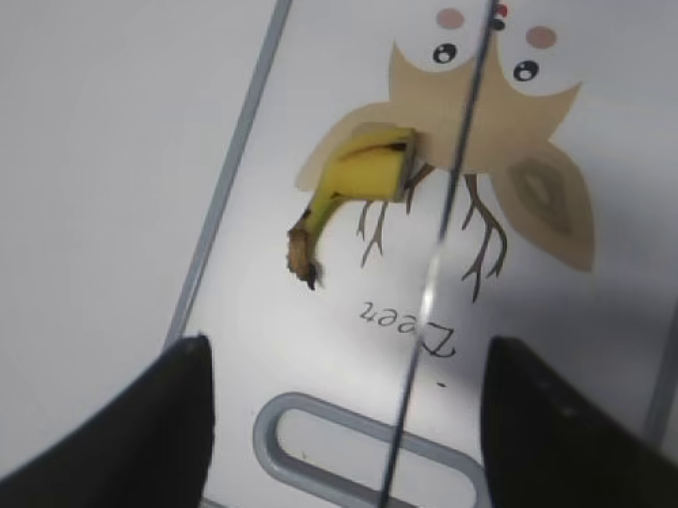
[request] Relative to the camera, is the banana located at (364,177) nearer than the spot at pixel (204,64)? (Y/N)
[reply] Y
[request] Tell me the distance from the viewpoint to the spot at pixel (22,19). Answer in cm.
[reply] 37 centimetres
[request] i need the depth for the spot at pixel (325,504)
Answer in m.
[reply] 0.32 metres
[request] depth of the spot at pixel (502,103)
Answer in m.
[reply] 0.31 metres
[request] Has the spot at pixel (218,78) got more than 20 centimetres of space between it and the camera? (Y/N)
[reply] Y
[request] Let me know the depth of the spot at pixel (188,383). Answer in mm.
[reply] 104 millimetres
